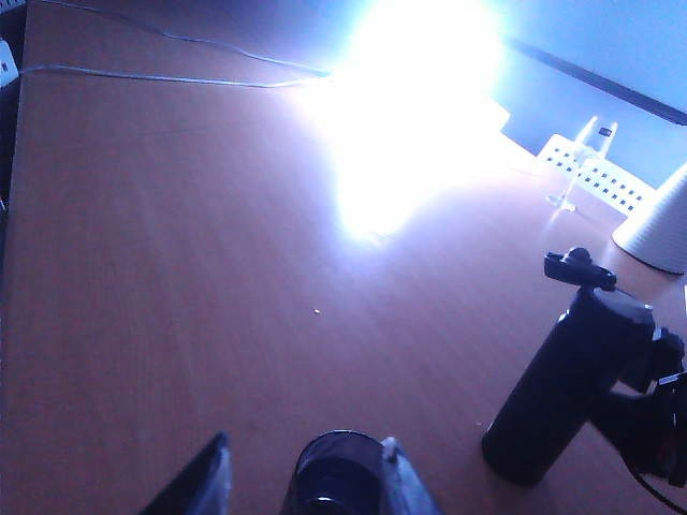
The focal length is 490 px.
greater camera distance (the point at (611, 262), the point at (394, 88)): The point at (394, 88).
sensor-to-point at (394, 131) distance: 134.5 cm.
sensor-to-point at (119, 179) distance: 73.7 cm.
